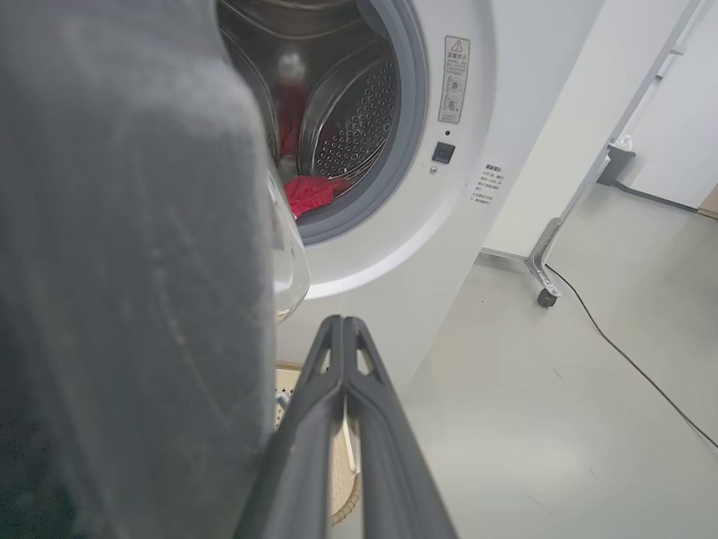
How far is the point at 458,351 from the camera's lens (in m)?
0.91

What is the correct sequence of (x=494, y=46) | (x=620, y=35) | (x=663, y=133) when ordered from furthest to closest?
(x=663, y=133), (x=620, y=35), (x=494, y=46)

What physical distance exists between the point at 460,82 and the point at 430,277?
0.763 ft

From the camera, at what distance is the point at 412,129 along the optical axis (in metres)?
0.39

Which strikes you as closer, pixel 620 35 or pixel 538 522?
pixel 538 522

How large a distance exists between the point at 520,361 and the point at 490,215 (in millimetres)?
660

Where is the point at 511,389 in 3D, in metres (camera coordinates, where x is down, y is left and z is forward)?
(0.285, -0.364, 0.870)

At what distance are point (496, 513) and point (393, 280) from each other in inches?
17.61

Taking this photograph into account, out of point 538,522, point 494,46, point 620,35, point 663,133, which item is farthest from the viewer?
point 663,133

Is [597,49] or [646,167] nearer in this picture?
[597,49]

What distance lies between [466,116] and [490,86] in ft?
0.11

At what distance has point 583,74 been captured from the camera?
89.0 cm

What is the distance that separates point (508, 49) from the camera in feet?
1.14

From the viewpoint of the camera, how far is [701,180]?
2486 millimetres

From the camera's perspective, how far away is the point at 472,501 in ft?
1.96

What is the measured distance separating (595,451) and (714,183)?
2.71 m

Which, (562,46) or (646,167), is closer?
(562,46)

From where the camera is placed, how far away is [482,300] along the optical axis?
1.13m

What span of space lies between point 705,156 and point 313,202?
3094 mm

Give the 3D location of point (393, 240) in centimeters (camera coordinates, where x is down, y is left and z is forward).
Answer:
(-3.6, -4.3, 46.6)

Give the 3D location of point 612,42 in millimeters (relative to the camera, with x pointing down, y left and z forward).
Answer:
(-518, -579, 854)

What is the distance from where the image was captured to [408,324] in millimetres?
548

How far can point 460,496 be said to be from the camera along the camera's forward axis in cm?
59.6
